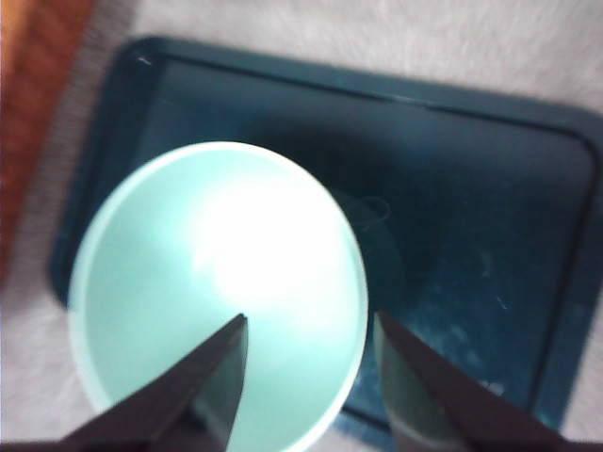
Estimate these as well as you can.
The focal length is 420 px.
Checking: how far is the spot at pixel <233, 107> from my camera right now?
22.5 centimetres

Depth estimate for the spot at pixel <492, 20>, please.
19.3 centimetres

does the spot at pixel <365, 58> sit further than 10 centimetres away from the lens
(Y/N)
Y

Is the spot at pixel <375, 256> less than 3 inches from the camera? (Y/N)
N

